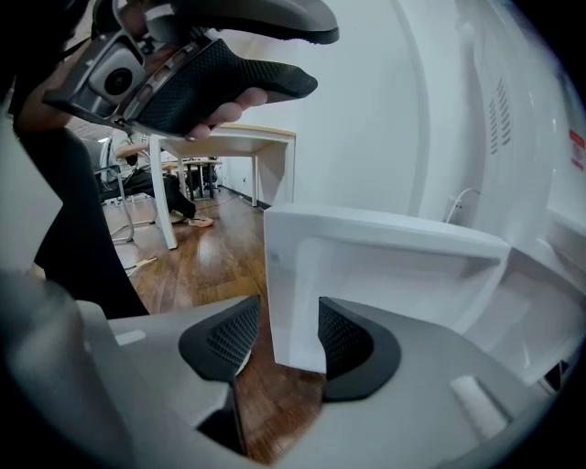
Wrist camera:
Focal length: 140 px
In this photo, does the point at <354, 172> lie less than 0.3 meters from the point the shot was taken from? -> no
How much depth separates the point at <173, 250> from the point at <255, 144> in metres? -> about 0.339 meters
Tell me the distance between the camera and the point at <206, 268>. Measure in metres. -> about 0.586 meters
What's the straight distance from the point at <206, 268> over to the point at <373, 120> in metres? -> about 0.856 meters
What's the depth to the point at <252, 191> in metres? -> about 1.758 meters
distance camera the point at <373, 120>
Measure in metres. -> about 0.291 meters
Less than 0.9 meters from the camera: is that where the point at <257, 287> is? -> yes
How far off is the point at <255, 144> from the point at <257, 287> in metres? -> about 1.092 meters
